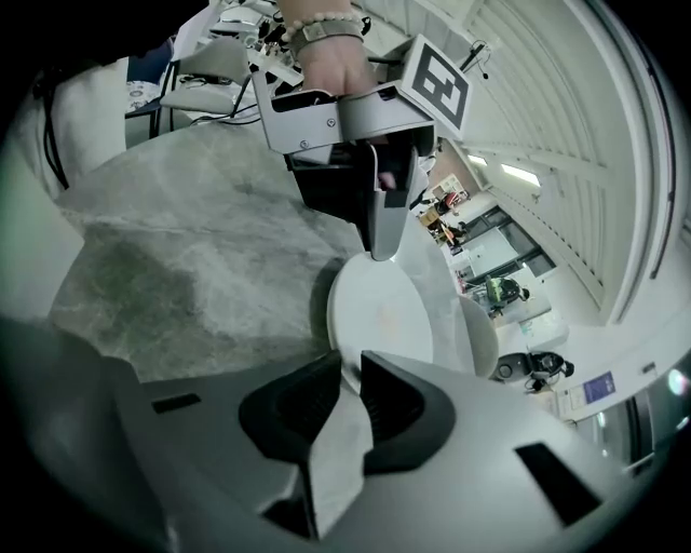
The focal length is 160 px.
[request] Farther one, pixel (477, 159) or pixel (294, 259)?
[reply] Given pixel (477, 159) and pixel (294, 259), the farther one from the lens is pixel (477, 159).
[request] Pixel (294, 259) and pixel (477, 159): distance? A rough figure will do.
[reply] Taking depth into account, pixel (294, 259) and pixel (477, 159) are 5.38 m apart.
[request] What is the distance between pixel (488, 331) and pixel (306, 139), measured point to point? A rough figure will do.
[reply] The distance of pixel (488, 331) from pixel (306, 139) is about 0.57 m.
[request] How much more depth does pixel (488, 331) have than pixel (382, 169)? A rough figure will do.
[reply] Behind pixel (382, 169), at a greater camera distance, sits pixel (488, 331), by 0.26 m.
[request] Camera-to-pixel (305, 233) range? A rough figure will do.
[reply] Looking through the camera, pixel (305, 233) is about 0.16 m away.
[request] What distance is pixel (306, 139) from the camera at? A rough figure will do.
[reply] The image puts pixel (306, 139) at a depth of 0.09 m.
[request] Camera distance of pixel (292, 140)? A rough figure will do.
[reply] Pixel (292, 140) lies at roughly 0.09 m from the camera.
